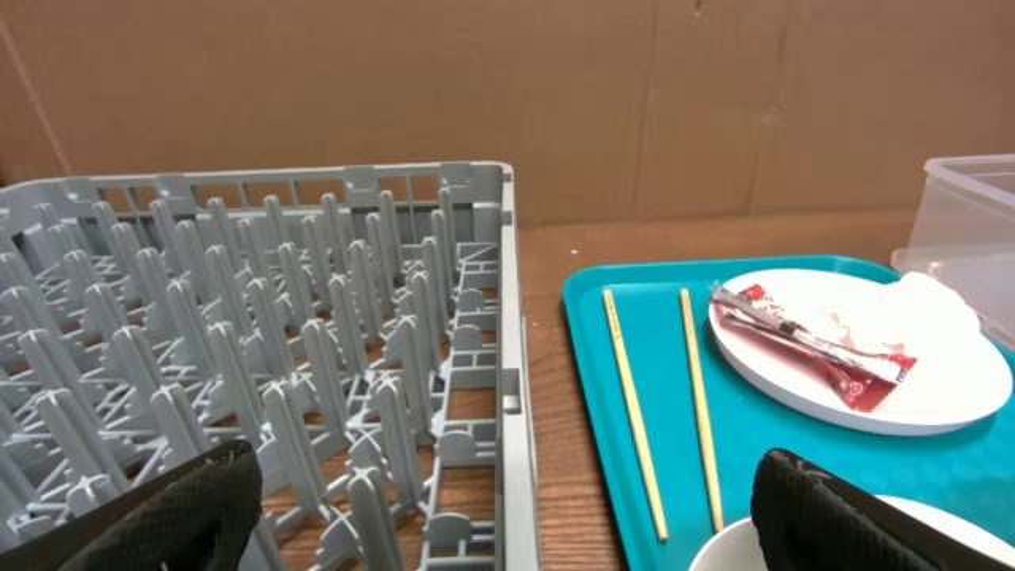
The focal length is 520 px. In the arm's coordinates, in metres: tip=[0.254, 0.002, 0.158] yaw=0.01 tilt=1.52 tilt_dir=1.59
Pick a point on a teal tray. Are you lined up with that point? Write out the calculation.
Teal tray: pixel (949, 470)
Where the gripper would land if lowered vertically: below the picture
Gap right in the picture ≈ 0.246 m
Gap up in the picture ≈ 0.138 m
Picture right, in the arm's axes = (cos(yaw), sin(yaw)) = (cos(0.01), sin(0.01)) = (1.000, 0.010)
Picture up, in the arm's axes = (-sin(yaw), cos(yaw)) = (-0.010, 1.000)
Move = gap right × picture right + gap up × picture up = 0.246 × (1.000, 0.010) + 0.138 × (-0.010, 1.000) = (0.245, 0.140) m
Goal = tip + move = (0.254, 0.002) + (0.245, 0.140) = (0.499, 0.142) m
Distance to move = √(0.245² + 0.140²) = 0.282 m
Lined up (within 0.02 m)? 0.282 ≥ 0.02, so no
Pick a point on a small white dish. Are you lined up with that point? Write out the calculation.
Small white dish: pixel (953, 390)
Where the gripper would land if lowered vertically: below the picture
Gap right in the picture ≈ 0.289 m
Gap up in the picture ≈ 0.195 m
Picture right, in the arm's axes = (cos(yaw), sin(yaw)) = (cos(0.01), sin(0.01)) = (1.000, 0.010)
Picture up, in the arm's axes = (-sin(yaw), cos(yaw)) = (-0.010, 1.000)
Move = gap right × picture right + gap up × picture up = 0.289 × (1.000, 0.010) + 0.195 × (-0.010, 1.000) = (0.287, 0.198) m
Goal = tip + move = (0.254, 0.002) + (0.287, 0.198) = (0.541, 0.200) m
Distance to move = √(0.287² + 0.198²) = 0.349 m
Lined up (within 0.02 m)? 0.349 ≥ 0.02, so no
